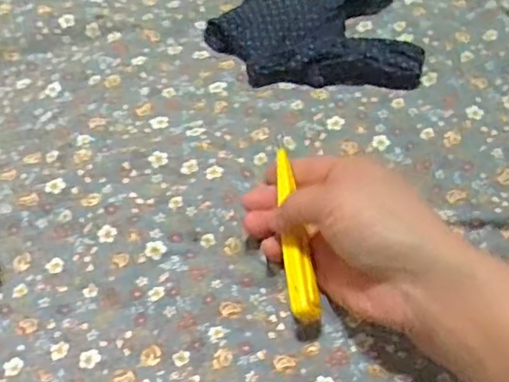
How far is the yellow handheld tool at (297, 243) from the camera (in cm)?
33.5
